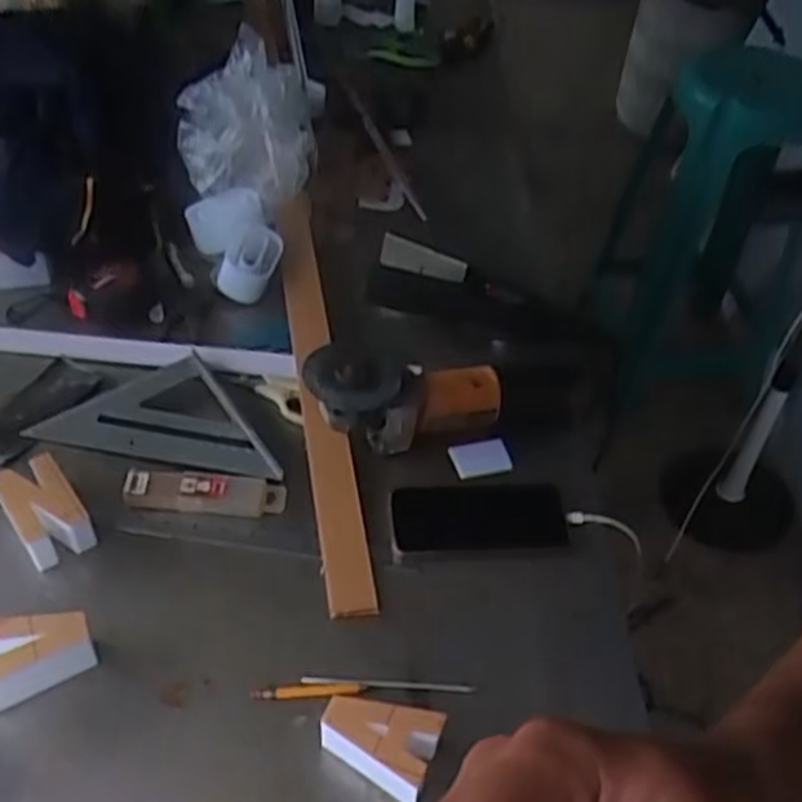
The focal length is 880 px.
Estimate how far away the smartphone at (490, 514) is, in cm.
80.5
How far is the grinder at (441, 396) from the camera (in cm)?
85.7
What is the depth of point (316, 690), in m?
0.681
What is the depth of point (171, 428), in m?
0.843
